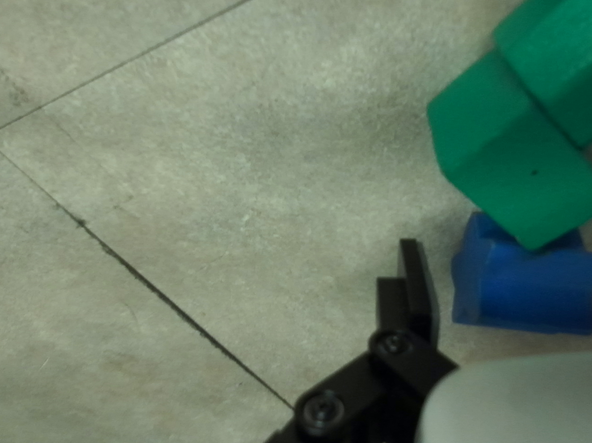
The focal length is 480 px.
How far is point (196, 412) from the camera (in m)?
0.285
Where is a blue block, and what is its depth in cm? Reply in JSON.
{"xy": [526, 290], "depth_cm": 15.5}
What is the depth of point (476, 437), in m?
0.069
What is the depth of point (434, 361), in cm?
10.0
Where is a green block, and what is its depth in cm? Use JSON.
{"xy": [511, 161], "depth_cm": 11.4}
